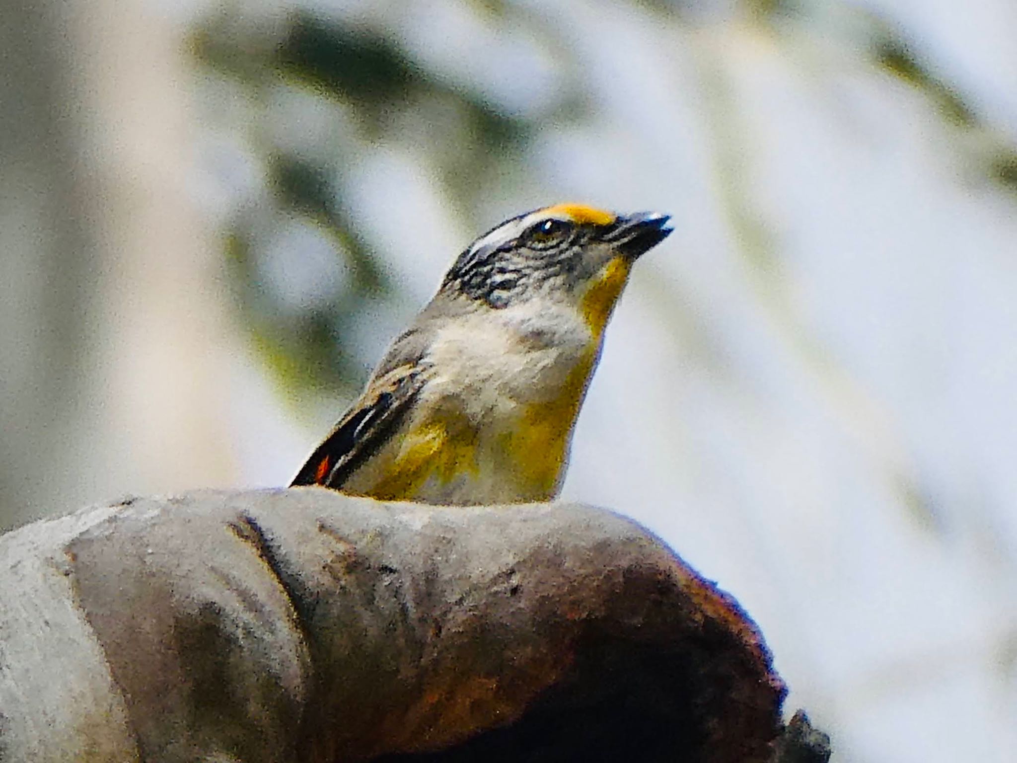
The camera sees the bird at pixel (492, 365) at a depth of 40.0cm.
The camera is separated from the spot at pixel (128, 80) by 44.9cm.
Measured point to point, the spot at pixel (465, 345) and the bird at pixel (492, 365) are 1.0cm apart.
The spot at pixel (134, 89) and the spot at pixel (128, 80) sit about 0.2cm from each other.
Looking through the camera, the spot at pixel (609, 270) is about 43.2cm away.
The distance between the lens and the spot at pixel (465, 345) is 40.8cm.
The range from the camera to the spot at pixel (134, 89) is 44.9cm.
